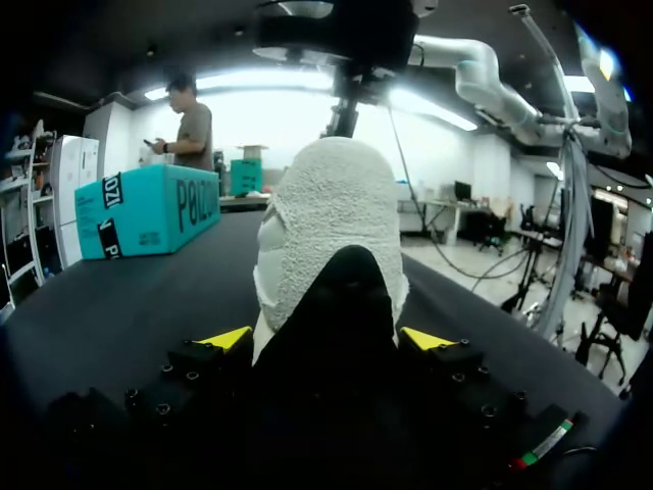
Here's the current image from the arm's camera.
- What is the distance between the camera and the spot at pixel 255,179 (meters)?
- 2.59m.
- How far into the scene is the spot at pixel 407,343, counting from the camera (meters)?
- 0.09m.
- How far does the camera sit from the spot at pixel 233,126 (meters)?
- 2.56m.
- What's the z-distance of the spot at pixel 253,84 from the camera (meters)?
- 2.36m.
